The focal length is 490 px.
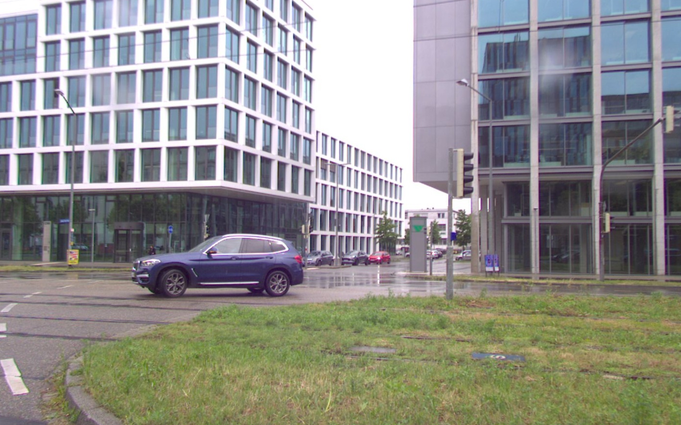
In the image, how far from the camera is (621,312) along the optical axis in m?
10.7

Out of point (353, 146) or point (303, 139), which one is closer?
point (303, 139)

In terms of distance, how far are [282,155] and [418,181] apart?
1776 cm

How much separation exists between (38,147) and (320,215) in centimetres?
3329

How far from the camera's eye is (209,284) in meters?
12.5

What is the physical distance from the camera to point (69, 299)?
11797mm

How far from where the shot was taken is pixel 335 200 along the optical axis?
70.3m

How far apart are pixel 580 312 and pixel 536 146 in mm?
27340

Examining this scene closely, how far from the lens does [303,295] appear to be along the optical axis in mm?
14482

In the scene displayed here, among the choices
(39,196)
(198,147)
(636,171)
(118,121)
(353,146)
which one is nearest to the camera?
(636,171)

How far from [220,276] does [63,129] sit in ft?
130

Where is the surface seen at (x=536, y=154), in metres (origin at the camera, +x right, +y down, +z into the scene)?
(13.98, -3.99, 35.07)

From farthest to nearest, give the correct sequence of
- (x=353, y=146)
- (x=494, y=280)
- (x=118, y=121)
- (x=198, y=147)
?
1. (x=353, y=146)
2. (x=118, y=121)
3. (x=198, y=147)
4. (x=494, y=280)

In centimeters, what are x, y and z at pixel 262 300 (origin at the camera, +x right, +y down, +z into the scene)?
(-205, 224, 1267)

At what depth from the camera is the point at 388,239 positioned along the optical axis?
68850mm

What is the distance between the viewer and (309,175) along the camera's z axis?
2163 inches

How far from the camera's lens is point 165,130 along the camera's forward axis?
41948mm

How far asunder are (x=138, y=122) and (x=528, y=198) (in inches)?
1315

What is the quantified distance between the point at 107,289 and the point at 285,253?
6.52m

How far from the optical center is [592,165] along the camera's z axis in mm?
34604

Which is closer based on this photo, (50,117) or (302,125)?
(50,117)

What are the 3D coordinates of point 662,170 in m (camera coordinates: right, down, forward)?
(21.66, -2.74, 33.27)
